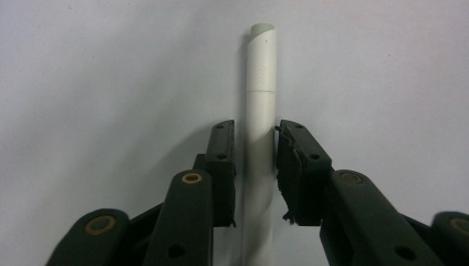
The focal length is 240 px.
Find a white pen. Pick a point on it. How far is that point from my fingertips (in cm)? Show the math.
Where the fingertips would meet: pixel (255, 149), depth ≈ 11.4 cm
White pen: pixel (260, 104), depth ≈ 9.7 cm
Forward = object depth − fingertip depth = 9.7 − 11.4 = -1.7 cm
Right of the fingertips ≈ 0.1 cm
Down from the fingertips ≈ -1.9 cm
Straight-line distance = √(forward² + right² + down²) = √((-1.7)² + 0.1² + (-1.9)²) = 2.6 cm
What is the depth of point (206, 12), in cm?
11.0
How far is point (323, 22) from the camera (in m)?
0.111
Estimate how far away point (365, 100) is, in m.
0.113
